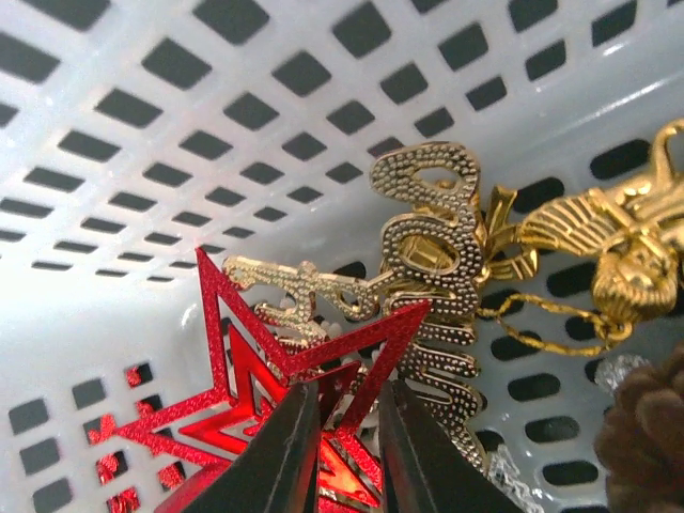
Counting sideways only, which of the gold angel at (615,246) or the red glitter star at (258,369) sits farther from the left side of the frame?
Answer:
the gold angel
Suppose a laser rangefinder on the camera measures both. Which reflection returns later, the gold lettered ornament at (428,268) or the pine cone at (647,429)?
Answer:
the gold lettered ornament
Ranking the objects by how close they appear to the image's bottom edge, closest first, does the gold angel at (615,246) rank above the pine cone at (647,429)?
Answer:
no
Tap the pine cone at (647,429) on its right side, camera view. Does the pine cone at (647,429) end up closer or farther, relative to the red glitter star at (258,369)?
Answer:
closer
After swapping the positions of the gold angel at (615,246) and the gold lettered ornament at (428,268) in an editor, which side of the gold lettered ornament at (428,268) is the gold angel at (615,246) on, right or left?
Answer:
left
To tow the pine cone at (647,429) farther from the gold lettered ornament at (428,268), which way should the robot drag it, right or left?
Answer:
right
